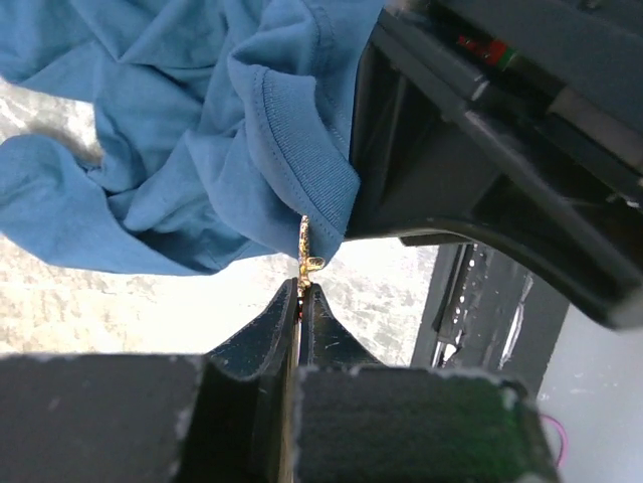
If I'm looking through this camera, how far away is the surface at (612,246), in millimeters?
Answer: 63 mm
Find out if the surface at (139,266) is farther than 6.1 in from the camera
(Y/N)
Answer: Y
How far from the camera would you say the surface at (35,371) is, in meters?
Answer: 0.033 m
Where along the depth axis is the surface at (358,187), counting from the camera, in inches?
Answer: 5.7 in
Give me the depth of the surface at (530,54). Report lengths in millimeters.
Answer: 76 mm
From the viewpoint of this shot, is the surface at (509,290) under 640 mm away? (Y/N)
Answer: Y
